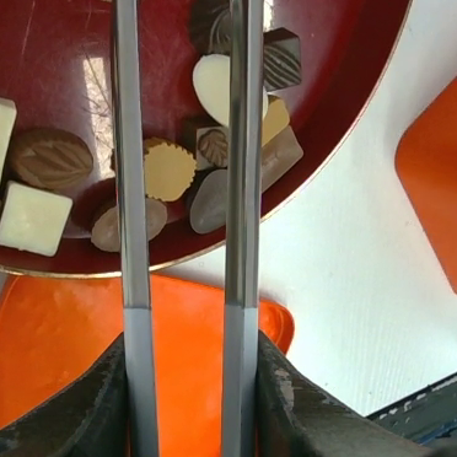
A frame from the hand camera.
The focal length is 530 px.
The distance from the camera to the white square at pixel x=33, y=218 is 8.9 inches.
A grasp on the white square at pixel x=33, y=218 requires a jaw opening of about 1.0 inches.
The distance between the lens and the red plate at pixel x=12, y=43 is 8.3 inches.
